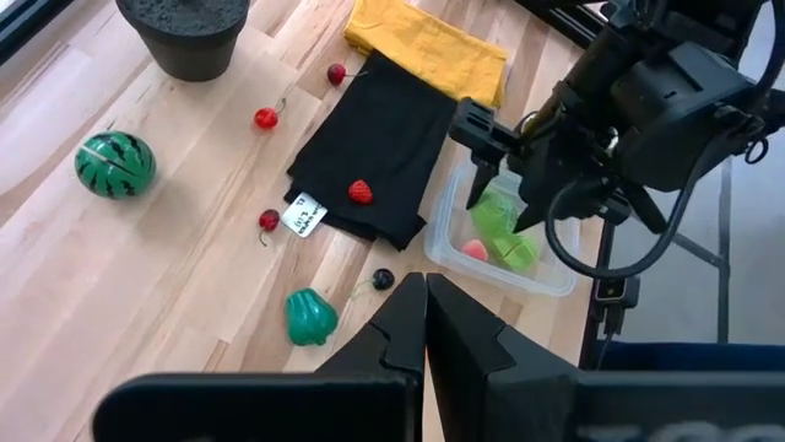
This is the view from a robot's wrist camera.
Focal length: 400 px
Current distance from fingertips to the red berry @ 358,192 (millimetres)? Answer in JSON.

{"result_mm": 356}

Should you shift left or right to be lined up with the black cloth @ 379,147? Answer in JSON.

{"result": "left"}

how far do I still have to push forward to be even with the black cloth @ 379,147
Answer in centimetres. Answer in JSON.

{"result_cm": 40.4}

